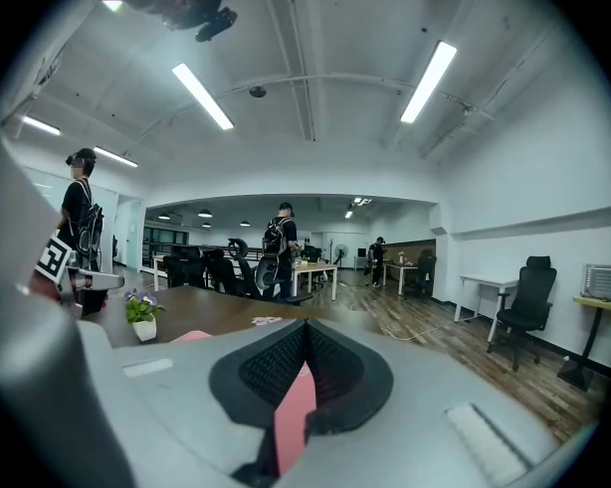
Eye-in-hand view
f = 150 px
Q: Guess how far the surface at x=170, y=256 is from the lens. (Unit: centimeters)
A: It's about 133.2 cm away.
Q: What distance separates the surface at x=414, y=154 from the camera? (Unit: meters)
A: Somewhere near 2.497 m.
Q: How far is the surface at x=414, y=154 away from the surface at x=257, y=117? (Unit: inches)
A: Close to 130.2 in.
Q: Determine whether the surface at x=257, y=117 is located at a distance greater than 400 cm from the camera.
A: No.
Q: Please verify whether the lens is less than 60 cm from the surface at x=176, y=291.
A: No.
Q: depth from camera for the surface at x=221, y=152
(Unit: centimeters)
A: 297.4 cm or so.
